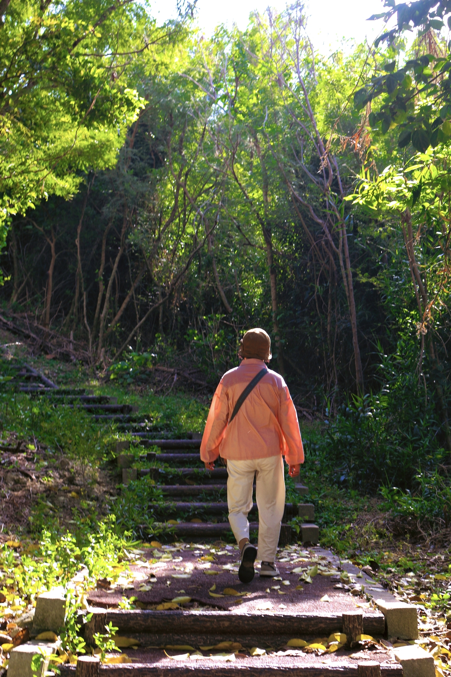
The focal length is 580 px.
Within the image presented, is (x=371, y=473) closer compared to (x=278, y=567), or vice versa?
(x=278, y=567)

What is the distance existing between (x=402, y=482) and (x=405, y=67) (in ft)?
15.4

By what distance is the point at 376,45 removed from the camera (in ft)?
13.4

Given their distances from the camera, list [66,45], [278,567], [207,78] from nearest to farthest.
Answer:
1. [278,567]
2. [66,45]
3. [207,78]

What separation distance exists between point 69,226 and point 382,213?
11.2 meters

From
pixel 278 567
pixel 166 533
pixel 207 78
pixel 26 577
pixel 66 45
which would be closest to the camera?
pixel 26 577

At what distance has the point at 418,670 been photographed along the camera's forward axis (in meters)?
2.80

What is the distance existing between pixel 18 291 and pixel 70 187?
8.43m

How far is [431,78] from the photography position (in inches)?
180

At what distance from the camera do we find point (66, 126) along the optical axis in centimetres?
838

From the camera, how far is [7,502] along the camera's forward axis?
18.3 ft

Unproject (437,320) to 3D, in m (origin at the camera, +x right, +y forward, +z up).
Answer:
(2.65, 7.32, 0.23)

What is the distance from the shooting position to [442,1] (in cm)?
370

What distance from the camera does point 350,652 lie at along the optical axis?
304 centimetres

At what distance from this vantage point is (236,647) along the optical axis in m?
3.11

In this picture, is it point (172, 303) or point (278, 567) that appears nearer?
point (278, 567)

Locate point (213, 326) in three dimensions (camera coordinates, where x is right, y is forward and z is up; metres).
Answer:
(-0.26, 12.84, 0.27)

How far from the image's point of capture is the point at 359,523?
6.00 m

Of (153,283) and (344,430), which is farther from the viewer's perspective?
(153,283)

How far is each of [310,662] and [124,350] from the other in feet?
40.1

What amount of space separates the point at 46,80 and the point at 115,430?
471 centimetres

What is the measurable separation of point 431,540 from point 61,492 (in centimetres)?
369

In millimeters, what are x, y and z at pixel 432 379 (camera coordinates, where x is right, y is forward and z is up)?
(2532, 7160, -500)
